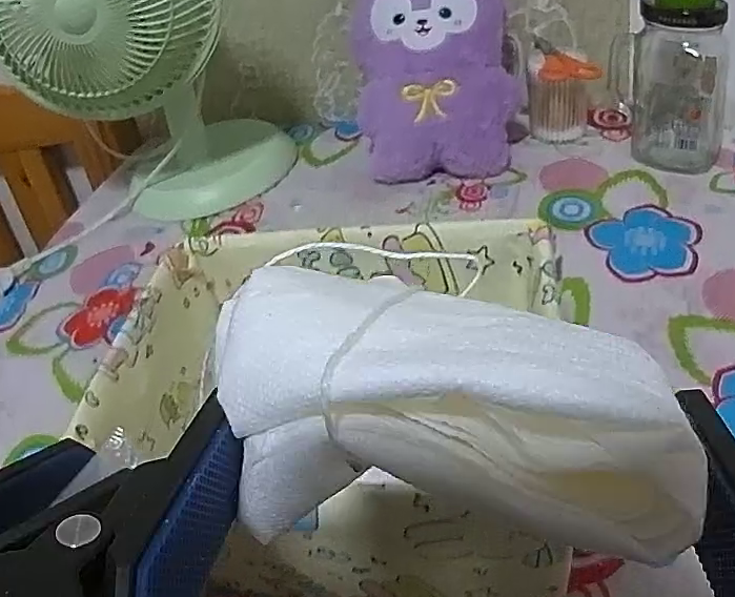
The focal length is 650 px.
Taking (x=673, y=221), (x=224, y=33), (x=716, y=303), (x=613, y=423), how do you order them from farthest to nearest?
(x=224, y=33) → (x=673, y=221) → (x=716, y=303) → (x=613, y=423)

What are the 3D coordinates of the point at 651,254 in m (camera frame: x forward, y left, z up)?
(0.414, -0.194, 0.028)

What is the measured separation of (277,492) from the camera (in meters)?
0.100

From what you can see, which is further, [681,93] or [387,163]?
[387,163]

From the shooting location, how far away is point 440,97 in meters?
0.503

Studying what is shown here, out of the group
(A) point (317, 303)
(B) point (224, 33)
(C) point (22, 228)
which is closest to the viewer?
(A) point (317, 303)

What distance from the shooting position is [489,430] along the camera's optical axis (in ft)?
0.274

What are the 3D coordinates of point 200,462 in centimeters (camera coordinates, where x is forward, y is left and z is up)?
(9.4, 2.6, -2.5)

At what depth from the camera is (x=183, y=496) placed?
0.087 m

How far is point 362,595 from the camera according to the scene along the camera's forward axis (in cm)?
25.3

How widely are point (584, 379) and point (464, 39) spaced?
1.552ft

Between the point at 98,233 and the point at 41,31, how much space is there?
207mm

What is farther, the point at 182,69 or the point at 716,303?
the point at 182,69

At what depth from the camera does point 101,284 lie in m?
0.511

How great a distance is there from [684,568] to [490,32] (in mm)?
433

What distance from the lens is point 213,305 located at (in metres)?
0.356

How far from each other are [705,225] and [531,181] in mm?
150

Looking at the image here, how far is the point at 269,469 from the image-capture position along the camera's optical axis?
99mm

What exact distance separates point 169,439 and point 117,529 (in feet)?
0.782

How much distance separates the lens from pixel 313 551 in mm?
225

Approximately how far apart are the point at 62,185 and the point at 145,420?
631mm

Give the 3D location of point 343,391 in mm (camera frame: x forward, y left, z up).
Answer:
(93, 4, -13)

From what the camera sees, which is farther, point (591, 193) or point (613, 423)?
point (591, 193)
